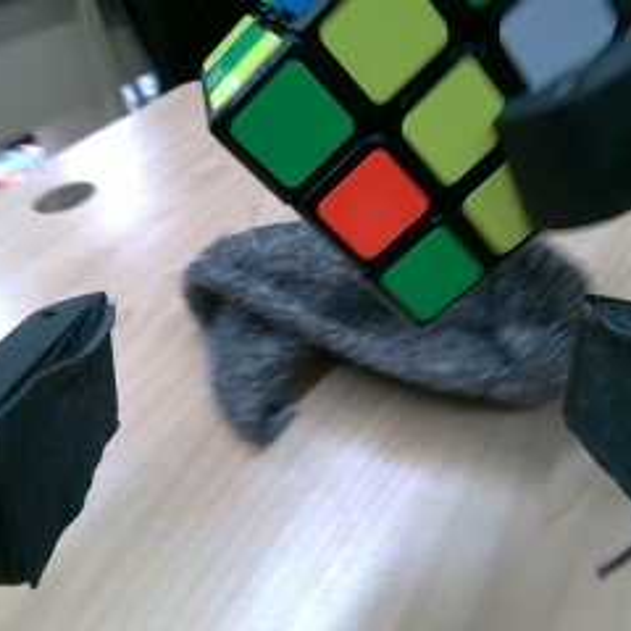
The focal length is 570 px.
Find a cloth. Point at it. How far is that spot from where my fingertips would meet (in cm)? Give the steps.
Where the fingertips would meet: at (331, 353), depth ≈ 11.4 cm
Cloth: at (358, 327), depth ≈ 22.7 cm
Ahead = object depth - fingertip depth = 22.7 - 11.4 = 11.3 cm
Right of the fingertips ≈ 2.0 cm
Down from the fingertips ≈ -0.3 cm
Straight-line distance = sqrt(ahead^2 + right^2 + down^2) = sqrt(11.3^2 + 2.0^2 + (-0.3)^2) = 11.5 cm
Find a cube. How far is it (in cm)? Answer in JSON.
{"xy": [369, 130], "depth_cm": 12.5}
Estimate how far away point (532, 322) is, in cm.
20.5
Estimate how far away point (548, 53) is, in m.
0.117
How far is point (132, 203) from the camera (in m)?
0.414
